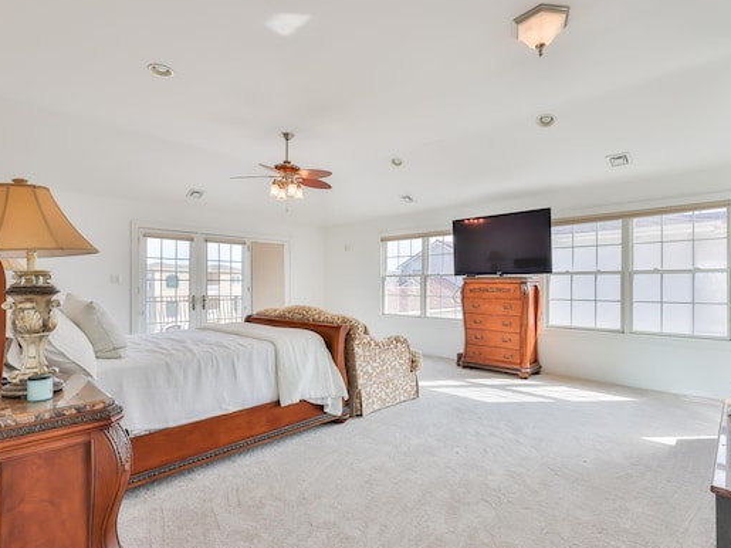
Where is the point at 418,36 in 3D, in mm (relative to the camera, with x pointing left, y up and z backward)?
(-342, 1523, -2683)

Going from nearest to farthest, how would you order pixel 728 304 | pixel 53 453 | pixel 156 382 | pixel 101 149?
1. pixel 53 453
2. pixel 156 382
3. pixel 728 304
4. pixel 101 149

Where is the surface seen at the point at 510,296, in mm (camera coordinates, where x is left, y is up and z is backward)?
(-1810, -277, -5106)

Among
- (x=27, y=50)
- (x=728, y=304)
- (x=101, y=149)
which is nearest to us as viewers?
(x=27, y=50)

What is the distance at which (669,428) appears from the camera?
3.27 m

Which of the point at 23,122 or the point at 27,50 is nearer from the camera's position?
the point at 27,50

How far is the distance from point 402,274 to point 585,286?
2.95 meters

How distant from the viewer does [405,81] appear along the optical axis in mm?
3299

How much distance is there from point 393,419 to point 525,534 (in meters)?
1.72

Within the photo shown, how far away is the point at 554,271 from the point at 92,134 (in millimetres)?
5579

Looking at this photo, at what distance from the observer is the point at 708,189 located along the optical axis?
4.12 meters

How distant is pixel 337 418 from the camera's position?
11.4ft

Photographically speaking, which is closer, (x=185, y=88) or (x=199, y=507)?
(x=199, y=507)

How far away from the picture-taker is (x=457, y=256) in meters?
5.87

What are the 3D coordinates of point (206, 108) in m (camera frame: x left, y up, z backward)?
(1.45, 1.51, -3.88)

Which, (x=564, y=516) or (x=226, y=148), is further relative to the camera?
(x=226, y=148)

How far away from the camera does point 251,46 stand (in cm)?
284

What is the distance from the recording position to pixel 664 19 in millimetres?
2522

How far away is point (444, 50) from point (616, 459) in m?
3.00

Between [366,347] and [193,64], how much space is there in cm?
260

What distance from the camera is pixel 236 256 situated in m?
6.95

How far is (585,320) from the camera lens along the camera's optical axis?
5.04 meters

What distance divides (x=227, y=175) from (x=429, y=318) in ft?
12.2
